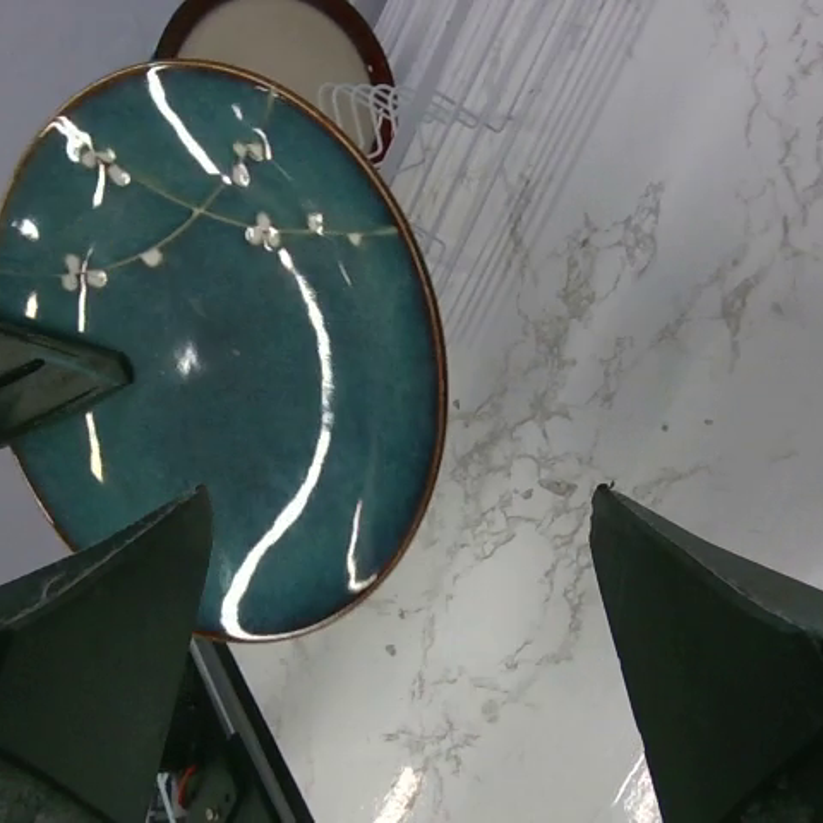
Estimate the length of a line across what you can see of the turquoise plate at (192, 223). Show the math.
Actual size ≈ 20.0 cm
Edge pixels: (166, 62), (274, 637)
Apparent size = √((274 − 166)² + (637 − 62)²) = 585 px
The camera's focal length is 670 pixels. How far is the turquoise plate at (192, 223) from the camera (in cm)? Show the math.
Distance from the camera = focal length × actual size ÷ apparent size = 670 × 20.0 ÷ 585 = 22.9 cm
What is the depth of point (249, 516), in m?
0.24
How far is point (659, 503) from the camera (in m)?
0.34
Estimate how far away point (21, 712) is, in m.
0.08
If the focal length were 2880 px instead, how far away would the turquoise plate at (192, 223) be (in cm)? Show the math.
Distance from the camera = focal length × actual size ÷ apparent size = 2880 × 20.0 ÷ 585 = 98.5 cm
